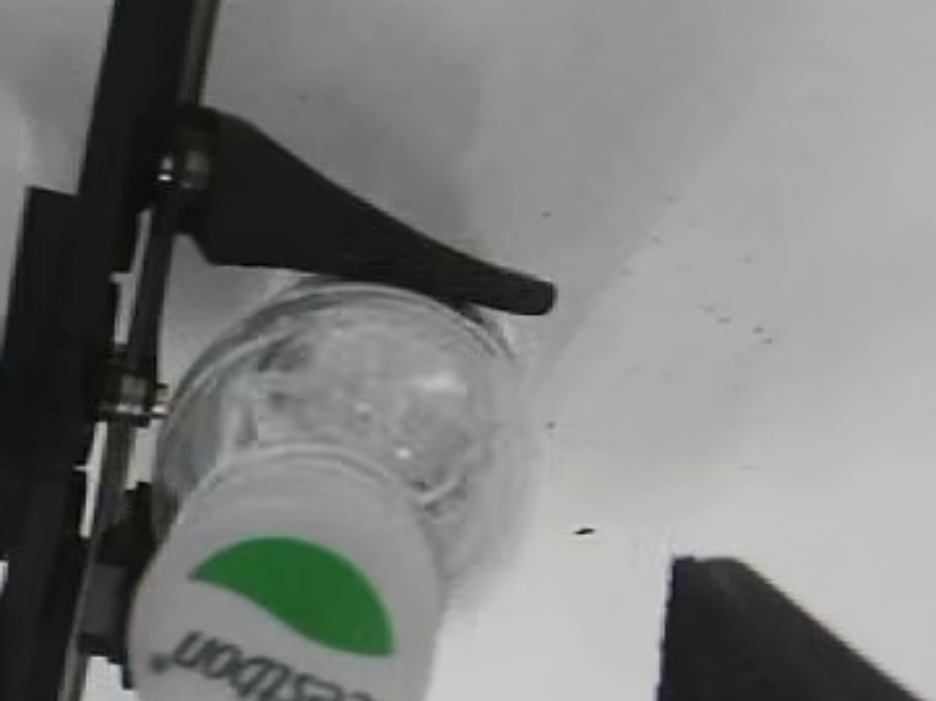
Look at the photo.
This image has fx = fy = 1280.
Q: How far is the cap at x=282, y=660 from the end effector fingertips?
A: 0.5 centimeters
